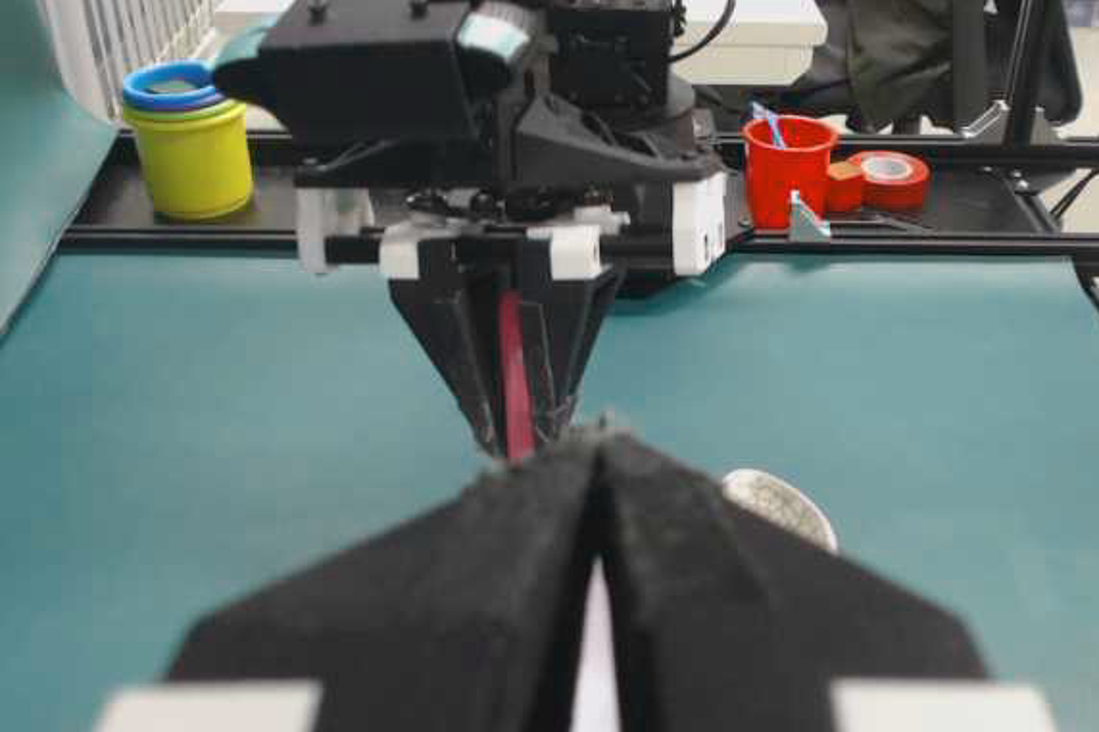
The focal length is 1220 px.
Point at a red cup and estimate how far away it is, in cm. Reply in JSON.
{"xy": [790, 168], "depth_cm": 81.5}
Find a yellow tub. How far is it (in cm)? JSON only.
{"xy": [191, 148], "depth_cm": 79.7}
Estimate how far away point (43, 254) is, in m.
0.761
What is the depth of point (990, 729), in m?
0.058
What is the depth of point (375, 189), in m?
0.384
